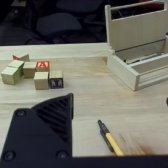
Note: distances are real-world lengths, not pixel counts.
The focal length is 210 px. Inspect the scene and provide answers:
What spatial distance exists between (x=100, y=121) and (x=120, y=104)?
0.070 m

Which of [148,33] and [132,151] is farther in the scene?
[148,33]

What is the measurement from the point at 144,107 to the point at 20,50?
396 mm

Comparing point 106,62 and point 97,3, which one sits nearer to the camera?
point 106,62

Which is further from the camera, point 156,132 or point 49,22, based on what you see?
point 49,22

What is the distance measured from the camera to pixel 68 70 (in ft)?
1.771

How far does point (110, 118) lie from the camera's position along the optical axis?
0.411m

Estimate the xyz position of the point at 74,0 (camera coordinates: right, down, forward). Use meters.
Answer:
(-0.102, -0.867, 2.214)

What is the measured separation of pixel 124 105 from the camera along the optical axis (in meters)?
0.440

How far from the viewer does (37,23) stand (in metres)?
1.758

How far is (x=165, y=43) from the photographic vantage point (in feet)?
1.916

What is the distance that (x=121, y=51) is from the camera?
1.753 ft

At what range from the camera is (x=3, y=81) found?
0.501 m

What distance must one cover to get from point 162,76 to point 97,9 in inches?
66.90

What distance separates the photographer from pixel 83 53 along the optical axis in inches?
23.91

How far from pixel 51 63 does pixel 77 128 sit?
23.3cm

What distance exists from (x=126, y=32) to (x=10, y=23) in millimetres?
2694

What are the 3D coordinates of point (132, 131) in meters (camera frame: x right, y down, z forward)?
(0.087, 0.084, 0.388)

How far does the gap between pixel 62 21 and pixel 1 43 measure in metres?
0.993

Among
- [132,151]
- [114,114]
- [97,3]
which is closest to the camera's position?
[132,151]

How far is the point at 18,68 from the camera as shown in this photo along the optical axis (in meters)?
0.501

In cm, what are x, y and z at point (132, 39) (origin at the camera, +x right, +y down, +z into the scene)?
(11.9, -11.1, 53.2)

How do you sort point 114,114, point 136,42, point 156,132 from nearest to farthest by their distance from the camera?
point 156,132
point 114,114
point 136,42
